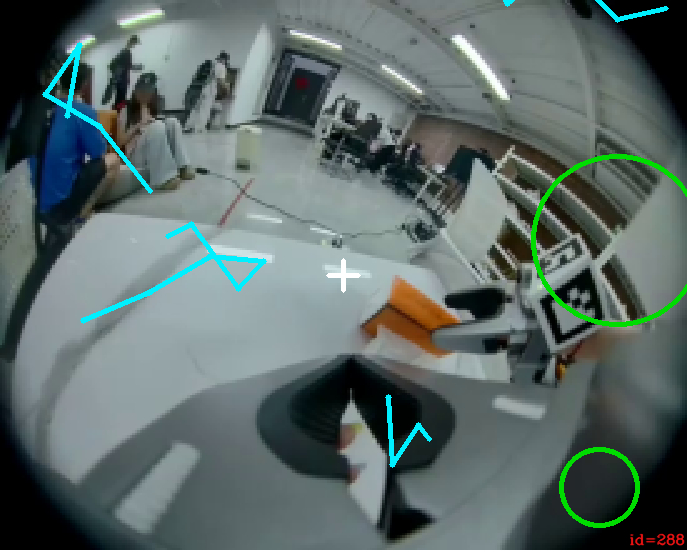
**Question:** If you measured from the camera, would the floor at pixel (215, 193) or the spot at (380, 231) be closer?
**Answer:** the floor at pixel (215, 193)

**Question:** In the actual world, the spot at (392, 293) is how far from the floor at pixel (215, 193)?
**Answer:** 1384 mm

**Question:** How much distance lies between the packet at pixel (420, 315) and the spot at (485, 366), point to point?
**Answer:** 433 mm

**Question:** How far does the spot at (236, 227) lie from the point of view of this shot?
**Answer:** 821 mm

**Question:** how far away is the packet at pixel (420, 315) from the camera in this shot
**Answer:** 215 mm

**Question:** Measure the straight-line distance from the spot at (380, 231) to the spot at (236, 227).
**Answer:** 1232 mm

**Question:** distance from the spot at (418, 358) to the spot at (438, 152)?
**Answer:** 5226 mm

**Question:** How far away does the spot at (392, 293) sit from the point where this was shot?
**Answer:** 219 mm

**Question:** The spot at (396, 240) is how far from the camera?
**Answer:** 1605 mm

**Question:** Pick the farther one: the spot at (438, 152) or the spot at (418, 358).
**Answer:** the spot at (438, 152)

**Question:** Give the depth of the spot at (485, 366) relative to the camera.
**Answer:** 376 mm

